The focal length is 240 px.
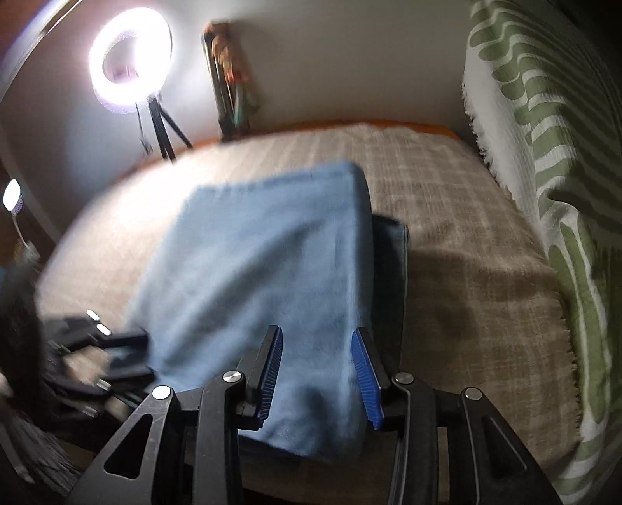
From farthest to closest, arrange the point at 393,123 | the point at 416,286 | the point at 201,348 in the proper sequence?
the point at 393,123
the point at 416,286
the point at 201,348

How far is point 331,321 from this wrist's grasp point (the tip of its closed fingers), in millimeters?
13

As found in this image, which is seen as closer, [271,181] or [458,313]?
[458,313]

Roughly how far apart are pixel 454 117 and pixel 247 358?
0.625m

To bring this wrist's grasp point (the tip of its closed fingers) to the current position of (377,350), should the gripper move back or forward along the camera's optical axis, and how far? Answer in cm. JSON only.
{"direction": "back", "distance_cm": 3.9}

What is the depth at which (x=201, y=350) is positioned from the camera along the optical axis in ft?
0.464

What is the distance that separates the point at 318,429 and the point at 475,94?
55.2 centimetres

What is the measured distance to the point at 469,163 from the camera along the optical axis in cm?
30.2

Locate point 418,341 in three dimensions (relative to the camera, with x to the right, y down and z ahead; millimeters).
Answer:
(78, 58, 160)

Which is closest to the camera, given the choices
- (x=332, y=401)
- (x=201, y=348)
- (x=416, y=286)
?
(x=332, y=401)

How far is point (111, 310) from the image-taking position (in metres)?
0.226

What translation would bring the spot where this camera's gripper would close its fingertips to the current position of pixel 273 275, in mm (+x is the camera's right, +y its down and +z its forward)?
(-29, -29, 35)

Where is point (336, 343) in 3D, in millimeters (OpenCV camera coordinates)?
(13, 44, 129)

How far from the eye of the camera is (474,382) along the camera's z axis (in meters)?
0.132

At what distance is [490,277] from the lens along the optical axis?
177 millimetres

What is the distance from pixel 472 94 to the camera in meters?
0.301

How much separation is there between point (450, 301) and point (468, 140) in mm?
518

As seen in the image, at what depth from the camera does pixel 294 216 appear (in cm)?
19.1

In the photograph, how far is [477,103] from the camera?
0.967 ft

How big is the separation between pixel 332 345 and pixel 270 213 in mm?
126

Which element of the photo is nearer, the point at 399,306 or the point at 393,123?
the point at 399,306

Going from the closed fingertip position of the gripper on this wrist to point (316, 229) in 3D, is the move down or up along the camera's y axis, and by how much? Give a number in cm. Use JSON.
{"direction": "up", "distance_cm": 6.3}

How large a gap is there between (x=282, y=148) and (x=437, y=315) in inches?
14.43

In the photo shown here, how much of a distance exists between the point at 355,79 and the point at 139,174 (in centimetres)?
62.6

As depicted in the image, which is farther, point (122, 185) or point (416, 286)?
point (122, 185)

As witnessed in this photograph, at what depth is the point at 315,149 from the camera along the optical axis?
367mm

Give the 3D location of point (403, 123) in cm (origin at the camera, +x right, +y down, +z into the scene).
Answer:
(20.2, -31.6, 44.3)
